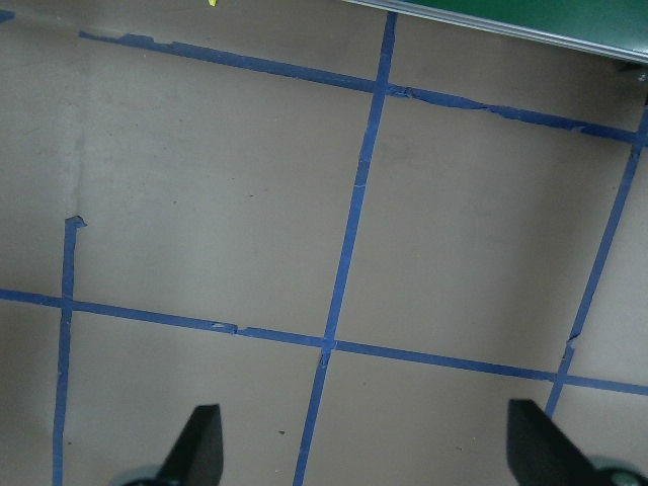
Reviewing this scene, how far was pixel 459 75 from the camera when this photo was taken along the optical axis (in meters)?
0.40

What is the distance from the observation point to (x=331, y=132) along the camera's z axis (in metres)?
0.41

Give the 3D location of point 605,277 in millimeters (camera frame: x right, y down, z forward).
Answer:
(269, 35, 452)

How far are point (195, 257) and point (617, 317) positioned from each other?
413 millimetres

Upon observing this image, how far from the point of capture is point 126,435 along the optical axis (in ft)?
1.55

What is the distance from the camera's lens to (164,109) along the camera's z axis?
15.72 inches

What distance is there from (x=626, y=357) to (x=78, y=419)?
55.5cm

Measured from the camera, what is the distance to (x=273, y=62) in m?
0.39

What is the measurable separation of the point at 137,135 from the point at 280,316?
0.680 feet

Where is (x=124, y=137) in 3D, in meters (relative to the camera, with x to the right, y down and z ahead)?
(-0.176, -0.091, 0.404)

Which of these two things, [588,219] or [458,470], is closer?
[588,219]

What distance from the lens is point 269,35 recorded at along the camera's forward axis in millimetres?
389

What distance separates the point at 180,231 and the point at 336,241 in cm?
14.2

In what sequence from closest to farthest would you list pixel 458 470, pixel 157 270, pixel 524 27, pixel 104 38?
pixel 524 27 → pixel 104 38 → pixel 157 270 → pixel 458 470

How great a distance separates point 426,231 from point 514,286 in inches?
4.09

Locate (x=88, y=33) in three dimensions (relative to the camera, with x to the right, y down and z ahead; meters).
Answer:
(-0.196, -0.171, 0.383)

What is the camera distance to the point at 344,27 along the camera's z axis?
0.39 metres

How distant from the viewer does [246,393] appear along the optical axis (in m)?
0.47

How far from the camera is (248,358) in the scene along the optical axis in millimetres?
458

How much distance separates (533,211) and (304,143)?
8.64 inches

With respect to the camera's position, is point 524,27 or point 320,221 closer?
point 524,27

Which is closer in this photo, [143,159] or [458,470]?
[143,159]

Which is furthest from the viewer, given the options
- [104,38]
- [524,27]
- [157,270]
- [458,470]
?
[458,470]
